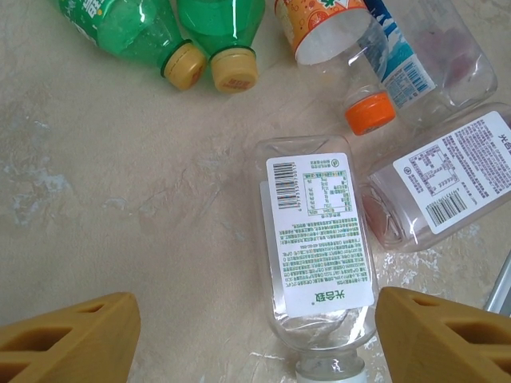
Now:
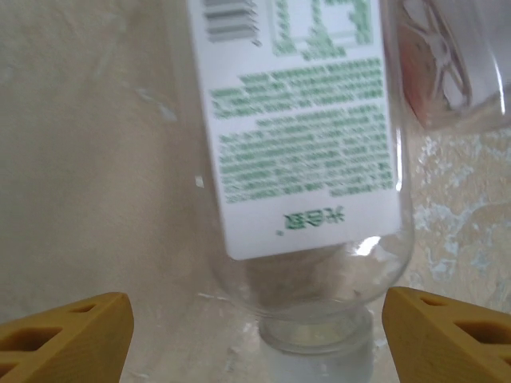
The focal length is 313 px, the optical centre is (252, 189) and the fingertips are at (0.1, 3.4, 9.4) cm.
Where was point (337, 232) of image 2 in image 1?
[341, 303]
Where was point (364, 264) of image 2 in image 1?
[355, 324]
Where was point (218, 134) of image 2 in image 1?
[282, 252]
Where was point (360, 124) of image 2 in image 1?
[349, 248]
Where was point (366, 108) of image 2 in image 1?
[351, 240]
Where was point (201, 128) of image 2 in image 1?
[273, 248]
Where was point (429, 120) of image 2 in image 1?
[387, 244]
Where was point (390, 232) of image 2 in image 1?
[368, 305]
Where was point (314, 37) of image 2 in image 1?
[326, 208]
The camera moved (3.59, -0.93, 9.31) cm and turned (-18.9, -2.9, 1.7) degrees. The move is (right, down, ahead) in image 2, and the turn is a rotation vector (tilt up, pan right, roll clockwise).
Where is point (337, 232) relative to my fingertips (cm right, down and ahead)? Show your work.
Same point in image 1: (341, 303)
Lens distortion: small
Corrected for the turn = (341, 303) rotated by (18.9, 2.9, -1.7) degrees = (354, 193)
Shift in y = 193 - 232 = -39 px
Pixels from centre = 193 - 189 = 4 px
Depth = (focal length * move down - pixels from centre * move ahead) / shift = (313 * (-0.93) - 4 * 9.31) / (-39) = (-291.09 - 37.24) / (-39) = -328.33 / (-39) = 8.4 cm
Right of the camera = (x - centre x) * depth / focal length = (337 - 252) * 8.4 / 313 = 2.3 cm
Down from the camera = (y - centre y) * depth / focal length = (232 - 189) * 8.4 / 313 = 1.2 cm
From the fingertips = (right, down, depth) - fingertips = (2.3, 1.2, 8.4) - (0.1, 3.4, 9.4) = (2.2, -2.2, -1.0) cm
If I closed now, would that point be between the fingertips? no
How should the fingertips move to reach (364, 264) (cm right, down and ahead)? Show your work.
Same point in image 1: (355, 324)
Lens distortion: small
Corrected for the turn = (355, 324) rotated by (18.9, 2.9, -1.7) degrees = (366, 211)
Shift in y = 211 - 264 = -53 px
Pixels from centre = 211 - 189 = 22 px
Depth = (focal length * move down - pixels from centre * move ahead) / shift = (313 * (-0.93) - 22 * 9.31) / (-53) = (-291.09 - 204.82) / (-53) = -495.91 / (-53) = 9.4 cm
Right of the camera = (x - centre x) * depth / focal length = (364 - 252) * 9.4 / 313 = 3.4 cm
Down from the camera = (y - centre y) * depth / focal length = (264 - 189) * 9.4 / 313 = 2.3 cm
From the fingertips = (right, down, depth) - fingertips = (3.4, 2.3, 9.4) - (0.1, 3.4, 9.4) = (3.3, -1.1, 0.0) cm
If I closed now, would that point be between the fingertips? maybe
